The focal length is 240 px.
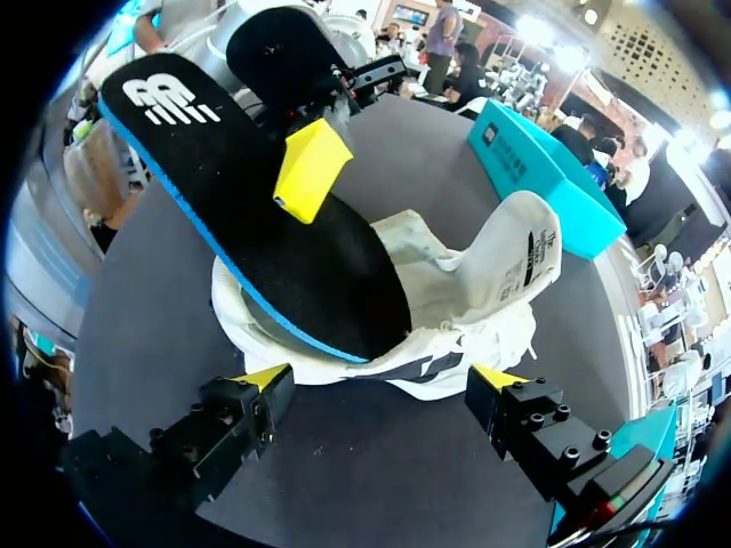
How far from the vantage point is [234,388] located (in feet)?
0.213

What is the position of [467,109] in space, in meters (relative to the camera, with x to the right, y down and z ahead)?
(0.606, -1.214, 1.302)

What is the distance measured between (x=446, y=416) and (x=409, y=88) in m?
2.273

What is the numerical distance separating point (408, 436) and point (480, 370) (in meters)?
0.129

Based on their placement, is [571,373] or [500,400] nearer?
[500,400]

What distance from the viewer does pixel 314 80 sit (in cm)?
10.3

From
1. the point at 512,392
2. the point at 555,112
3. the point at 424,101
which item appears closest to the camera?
the point at 512,392

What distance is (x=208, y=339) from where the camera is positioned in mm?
176

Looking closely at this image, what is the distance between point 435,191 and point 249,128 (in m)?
0.331

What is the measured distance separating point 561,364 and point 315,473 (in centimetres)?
33.6

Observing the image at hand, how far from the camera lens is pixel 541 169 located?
0.987 feet

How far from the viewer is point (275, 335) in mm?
121

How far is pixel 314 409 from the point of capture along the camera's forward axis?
0.577ft

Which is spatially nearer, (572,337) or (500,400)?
(500,400)

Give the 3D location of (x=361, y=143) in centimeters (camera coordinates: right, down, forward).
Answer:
(-3.7, -25.4, 39.2)

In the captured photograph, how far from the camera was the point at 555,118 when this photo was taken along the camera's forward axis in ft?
9.682

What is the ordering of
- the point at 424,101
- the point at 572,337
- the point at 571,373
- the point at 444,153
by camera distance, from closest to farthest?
the point at 571,373
the point at 572,337
the point at 444,153
the point at 424,101

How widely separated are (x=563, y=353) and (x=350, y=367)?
0.332 meters

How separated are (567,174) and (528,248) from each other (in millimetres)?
650

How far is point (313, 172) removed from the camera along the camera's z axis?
0.278 ft

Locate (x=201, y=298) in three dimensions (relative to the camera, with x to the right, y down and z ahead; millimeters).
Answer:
(-180, 18, 191)

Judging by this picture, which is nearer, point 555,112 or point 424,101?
point 424,101

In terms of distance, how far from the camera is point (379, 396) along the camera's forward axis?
0.195m
